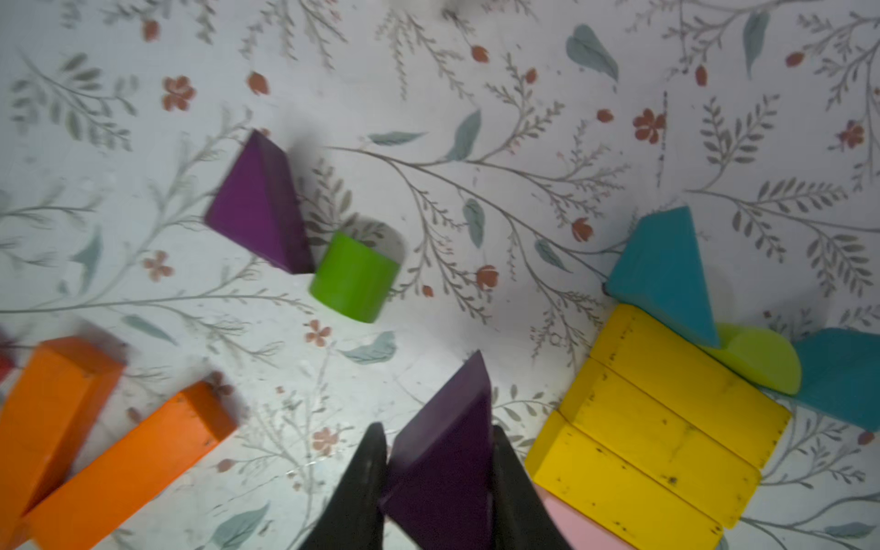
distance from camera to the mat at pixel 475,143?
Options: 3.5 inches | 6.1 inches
6.1 inches
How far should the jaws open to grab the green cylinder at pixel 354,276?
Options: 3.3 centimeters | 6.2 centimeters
3.3 centimeters
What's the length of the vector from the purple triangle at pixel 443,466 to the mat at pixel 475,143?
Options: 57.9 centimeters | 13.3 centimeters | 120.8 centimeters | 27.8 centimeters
13.3 centimeters
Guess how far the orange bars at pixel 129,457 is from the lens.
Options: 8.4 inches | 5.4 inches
5.4 inches
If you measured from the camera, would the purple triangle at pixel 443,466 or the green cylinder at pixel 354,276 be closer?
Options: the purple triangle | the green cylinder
the purple triangle
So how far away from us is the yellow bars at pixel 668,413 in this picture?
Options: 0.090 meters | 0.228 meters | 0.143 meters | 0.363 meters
0.143 meters
